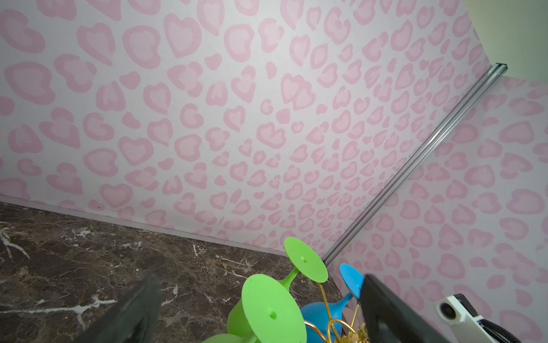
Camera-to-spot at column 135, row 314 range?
3 in
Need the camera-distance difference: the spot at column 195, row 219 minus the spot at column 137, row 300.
22 in
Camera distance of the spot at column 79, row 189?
18 in
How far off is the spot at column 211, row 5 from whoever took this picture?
16 in
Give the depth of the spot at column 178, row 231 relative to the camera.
24 in
